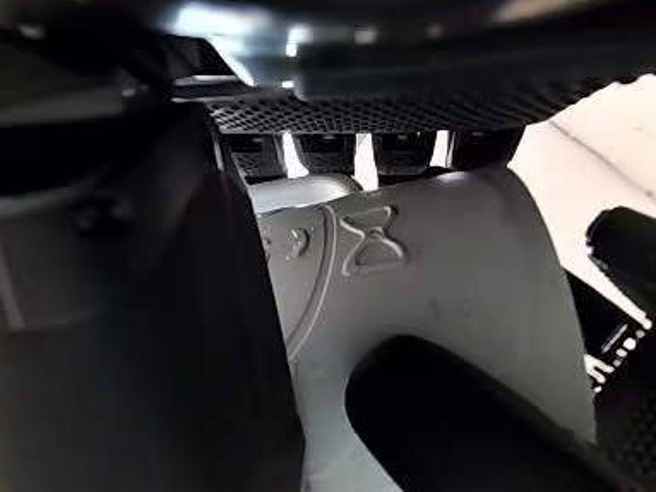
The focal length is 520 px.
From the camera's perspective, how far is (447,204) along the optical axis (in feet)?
0.341

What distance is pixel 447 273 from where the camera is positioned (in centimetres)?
10.0

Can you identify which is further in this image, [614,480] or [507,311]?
[507,311]

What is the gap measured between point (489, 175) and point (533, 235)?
15 mm

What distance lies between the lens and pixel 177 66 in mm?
63

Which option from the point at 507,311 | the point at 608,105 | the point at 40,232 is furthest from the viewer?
the point at 608,105

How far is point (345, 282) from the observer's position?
0.099 meters

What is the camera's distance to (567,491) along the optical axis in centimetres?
7.1

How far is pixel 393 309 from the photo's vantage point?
0.319ft

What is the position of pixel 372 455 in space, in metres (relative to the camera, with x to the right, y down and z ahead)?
(0.007, 0.035, 0.084)

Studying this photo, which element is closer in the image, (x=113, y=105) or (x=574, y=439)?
(x=113, y=105)

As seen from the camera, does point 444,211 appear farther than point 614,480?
Yes

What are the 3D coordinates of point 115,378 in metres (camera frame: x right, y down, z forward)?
(-0.021, 0.013, 0.052)

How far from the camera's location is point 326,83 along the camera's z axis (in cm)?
6.2

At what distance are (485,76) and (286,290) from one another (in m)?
0.054

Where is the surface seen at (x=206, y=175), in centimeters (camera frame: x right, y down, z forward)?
(-1.4, -0.8, 6.2)

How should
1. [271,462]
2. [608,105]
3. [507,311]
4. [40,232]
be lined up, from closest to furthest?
[40,232], [271,462], [507,311], [608,105]

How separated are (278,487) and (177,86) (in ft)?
0.180

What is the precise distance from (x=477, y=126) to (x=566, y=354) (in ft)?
0.178

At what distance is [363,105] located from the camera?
0.267 ft

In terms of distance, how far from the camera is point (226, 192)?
66 mm

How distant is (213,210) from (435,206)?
0.179 ft

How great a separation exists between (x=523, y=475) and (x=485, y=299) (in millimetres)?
36
